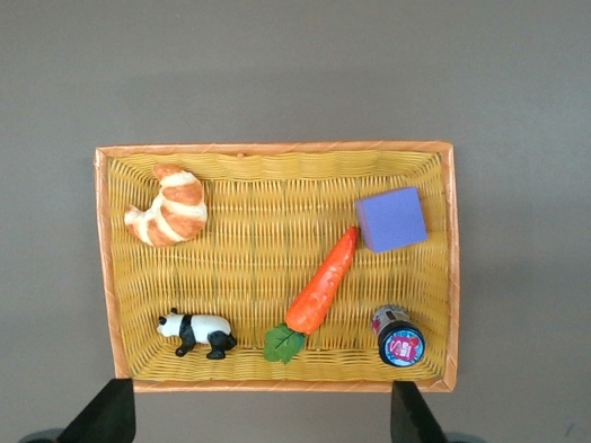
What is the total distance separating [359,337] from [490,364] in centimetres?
17.5

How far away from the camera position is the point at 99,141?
54.4 centimetres

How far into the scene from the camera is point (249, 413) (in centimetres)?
56.4

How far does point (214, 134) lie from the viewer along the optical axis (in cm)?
54.2

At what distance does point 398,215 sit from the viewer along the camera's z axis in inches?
18.81

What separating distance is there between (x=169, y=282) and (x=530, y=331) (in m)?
0.464

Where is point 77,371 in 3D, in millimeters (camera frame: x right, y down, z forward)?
(-289, 198, 562)

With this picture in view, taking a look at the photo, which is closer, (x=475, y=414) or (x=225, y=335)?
(x=225, y=335)

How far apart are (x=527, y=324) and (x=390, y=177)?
0.258m

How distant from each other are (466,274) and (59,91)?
55.5cm

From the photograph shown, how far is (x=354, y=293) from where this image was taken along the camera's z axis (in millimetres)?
543

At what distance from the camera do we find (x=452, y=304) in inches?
18.90

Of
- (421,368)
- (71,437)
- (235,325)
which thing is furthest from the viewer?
(235,325)

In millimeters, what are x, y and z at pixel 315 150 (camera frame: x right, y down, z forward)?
(21, -77, 480)

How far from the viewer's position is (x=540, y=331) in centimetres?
55.2

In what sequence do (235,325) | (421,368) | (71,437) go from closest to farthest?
(71,437) → (421,368) → (235,325)

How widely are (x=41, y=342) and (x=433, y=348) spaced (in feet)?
1.643

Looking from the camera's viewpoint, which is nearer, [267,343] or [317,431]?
[267,343]

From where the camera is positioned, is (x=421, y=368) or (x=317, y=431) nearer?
(x=421, y=368)

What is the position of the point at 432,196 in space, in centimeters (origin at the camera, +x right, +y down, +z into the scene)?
(15.6, -2.8, 50.2)

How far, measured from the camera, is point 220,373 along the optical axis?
1.685 ft

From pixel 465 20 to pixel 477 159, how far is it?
16.4cm

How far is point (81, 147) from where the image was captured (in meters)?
0.544
